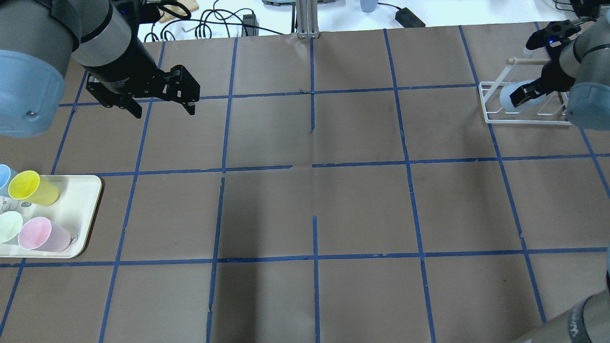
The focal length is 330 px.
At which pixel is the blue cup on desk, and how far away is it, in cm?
(368, 6), 119.1 cm
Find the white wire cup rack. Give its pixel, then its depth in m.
(512, 62), 0.778 m
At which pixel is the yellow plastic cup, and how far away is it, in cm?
(28, 186), 85.8 cm
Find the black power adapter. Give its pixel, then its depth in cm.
(404, 16), 116.4 cm
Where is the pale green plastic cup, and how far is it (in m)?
(11, 223), 0.810 m
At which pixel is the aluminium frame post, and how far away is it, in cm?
(307, 13), 97.7 cm
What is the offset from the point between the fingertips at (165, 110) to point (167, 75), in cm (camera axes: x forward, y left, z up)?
-9.7, -4.5, 3.2
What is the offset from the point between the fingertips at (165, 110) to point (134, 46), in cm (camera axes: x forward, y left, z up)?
-15.8, -2.9, 5.0
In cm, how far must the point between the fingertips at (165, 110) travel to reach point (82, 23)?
23.4
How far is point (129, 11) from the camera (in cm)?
43.1
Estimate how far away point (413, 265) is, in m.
0.768
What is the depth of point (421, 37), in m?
1.043
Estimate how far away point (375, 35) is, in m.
1.059
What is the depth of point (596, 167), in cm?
84.0
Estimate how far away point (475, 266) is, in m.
0.761
